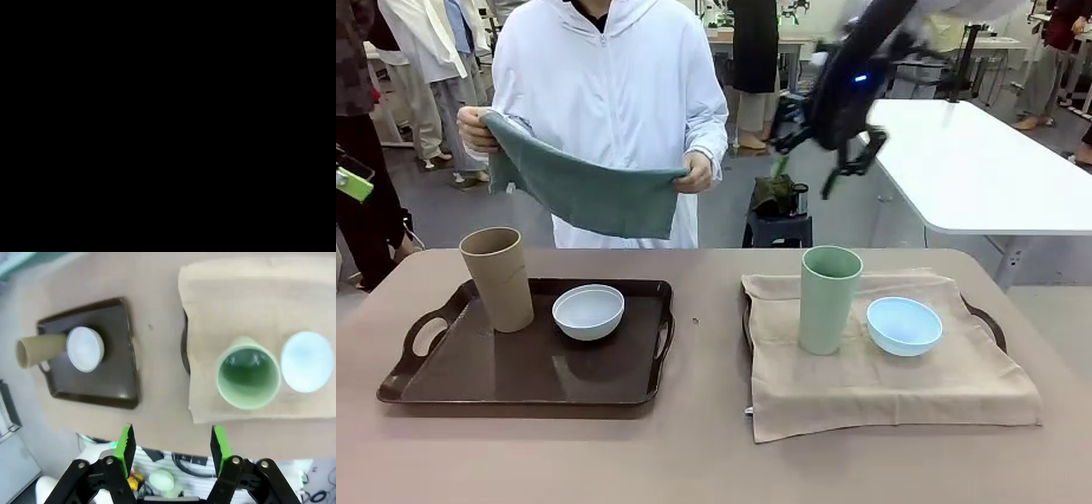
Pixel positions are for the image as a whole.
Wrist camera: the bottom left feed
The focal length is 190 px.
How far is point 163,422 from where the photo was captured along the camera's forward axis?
20.37 inches

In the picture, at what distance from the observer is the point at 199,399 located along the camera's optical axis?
42.5 centimetres

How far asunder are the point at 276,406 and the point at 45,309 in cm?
74.4

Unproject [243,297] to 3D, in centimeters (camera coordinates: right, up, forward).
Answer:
(14.7, 16.5, 33.2)

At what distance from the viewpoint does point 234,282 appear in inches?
12.58

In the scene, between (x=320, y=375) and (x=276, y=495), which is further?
(x=320, y=375)

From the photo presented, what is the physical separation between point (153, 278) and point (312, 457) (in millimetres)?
631

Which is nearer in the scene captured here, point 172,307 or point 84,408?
point 172,307

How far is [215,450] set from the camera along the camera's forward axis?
12.2 cm

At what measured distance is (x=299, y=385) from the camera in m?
0.309

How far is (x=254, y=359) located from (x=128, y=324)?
0.285 metres

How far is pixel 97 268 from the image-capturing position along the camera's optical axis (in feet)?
1.374

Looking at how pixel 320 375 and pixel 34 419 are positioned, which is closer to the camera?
pixel 320 375

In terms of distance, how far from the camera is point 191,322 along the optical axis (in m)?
0.370

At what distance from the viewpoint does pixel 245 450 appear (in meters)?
0.464

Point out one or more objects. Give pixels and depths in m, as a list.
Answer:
- green cup [247, 374]: 0.348 m

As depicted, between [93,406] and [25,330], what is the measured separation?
442mm

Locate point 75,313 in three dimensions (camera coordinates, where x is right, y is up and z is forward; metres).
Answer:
(-0.268, 0.197, 0.481)
